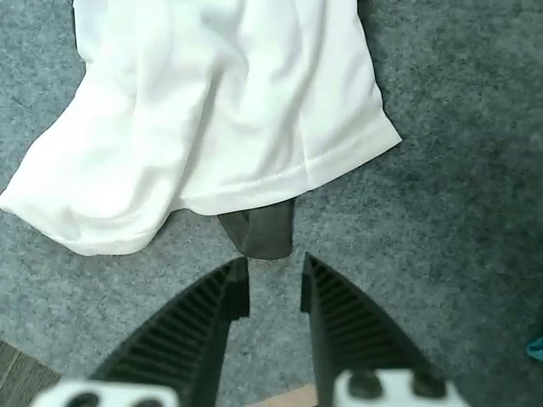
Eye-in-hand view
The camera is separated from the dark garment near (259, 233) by 0.242 metres.
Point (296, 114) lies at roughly 0.218 metres from the camera.
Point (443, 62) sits 0.235 metres from the camera.
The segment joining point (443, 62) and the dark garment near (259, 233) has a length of 0.154 metres.
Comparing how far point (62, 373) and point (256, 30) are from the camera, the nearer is point (256, 30).
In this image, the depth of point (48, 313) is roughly 0.270 metres.
